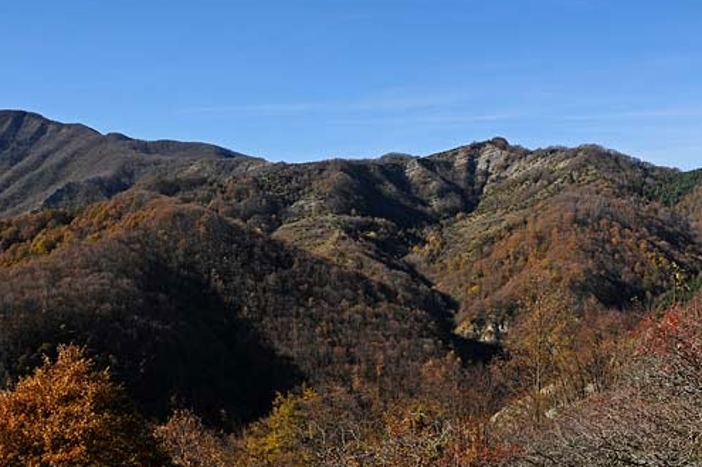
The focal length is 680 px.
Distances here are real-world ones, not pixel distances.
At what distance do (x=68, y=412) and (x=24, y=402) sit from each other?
5.38 ft

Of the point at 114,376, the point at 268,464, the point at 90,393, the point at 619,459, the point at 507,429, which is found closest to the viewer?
the point at 619,459

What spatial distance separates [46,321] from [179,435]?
51.0 meters

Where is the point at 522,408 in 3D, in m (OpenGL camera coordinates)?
(12.73, -12.94, -49.56)

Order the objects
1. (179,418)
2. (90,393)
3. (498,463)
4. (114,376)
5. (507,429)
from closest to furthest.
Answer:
(498,463) < (90,393) < (507,429) < (179,418) < (114,376)

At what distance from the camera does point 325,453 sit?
16627mm

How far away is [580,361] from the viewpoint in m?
59.8

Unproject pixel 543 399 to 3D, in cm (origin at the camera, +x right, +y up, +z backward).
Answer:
(1487, -1280, -5147)

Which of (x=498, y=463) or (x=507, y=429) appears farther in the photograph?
(x=507, y=429)

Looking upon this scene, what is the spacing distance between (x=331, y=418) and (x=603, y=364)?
74.1 ft

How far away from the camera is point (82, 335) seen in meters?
80.8

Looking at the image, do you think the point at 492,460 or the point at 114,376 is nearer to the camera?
the point at 492,460

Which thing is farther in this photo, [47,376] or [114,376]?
[114,376]

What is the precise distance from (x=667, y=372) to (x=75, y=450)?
54.3 feet

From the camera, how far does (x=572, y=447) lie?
43.2 ft

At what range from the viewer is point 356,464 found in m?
13.5

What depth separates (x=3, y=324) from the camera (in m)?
75.4

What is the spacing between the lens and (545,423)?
27670 millimetres

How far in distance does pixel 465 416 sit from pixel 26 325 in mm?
51654

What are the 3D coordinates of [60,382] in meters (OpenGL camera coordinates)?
(-9.62, -4.97, -22.96)

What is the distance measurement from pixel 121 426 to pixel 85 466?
10.9 ft

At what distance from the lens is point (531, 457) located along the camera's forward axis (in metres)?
15.8

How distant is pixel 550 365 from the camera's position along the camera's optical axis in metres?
72.5
